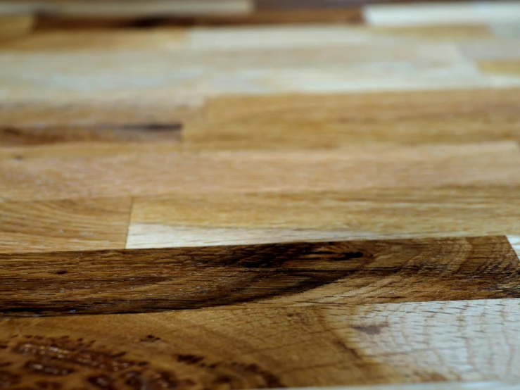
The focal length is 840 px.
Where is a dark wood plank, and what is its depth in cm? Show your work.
Pixel: (204, 19)
Opposite edges: (35, 27), (362, 16)
Size in pixels = sqrt((362 - 35)^2 + (27 - 16)^2) = 327 px
Physical size ≈ 18.0 cm
Depth = focal length * physical size / size in pixels = 840 * 18.0 / 327 = 46.2 cm
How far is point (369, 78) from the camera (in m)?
0.405
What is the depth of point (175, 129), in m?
0.373
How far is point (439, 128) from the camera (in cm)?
37.0
